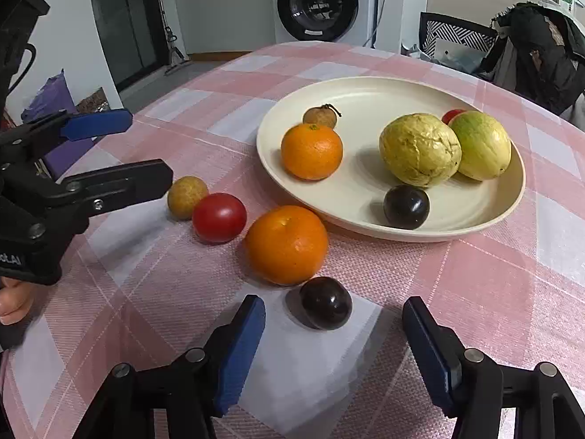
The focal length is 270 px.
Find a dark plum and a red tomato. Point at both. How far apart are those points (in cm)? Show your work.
Dark plum: at (325, 302), depth ≈ 11.2 cm
Red tomato: at (219, 217), depth ≈ 13.5 cm
Difference across the image ≈ 6.8 cm
Depth difference = 13.5 - 11.2 = 2.3 cm
Straight-line distance = √(difference across the image² + depth difference²) = √(6.8² + 2.3²) = 7.2 cm
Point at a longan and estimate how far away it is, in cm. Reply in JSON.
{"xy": [187, 197], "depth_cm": 15.0}
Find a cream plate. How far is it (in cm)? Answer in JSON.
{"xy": [364, 95], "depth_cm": 24.3}
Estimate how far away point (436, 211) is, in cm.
16.2
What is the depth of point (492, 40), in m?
1.092
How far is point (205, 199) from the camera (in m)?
0.138
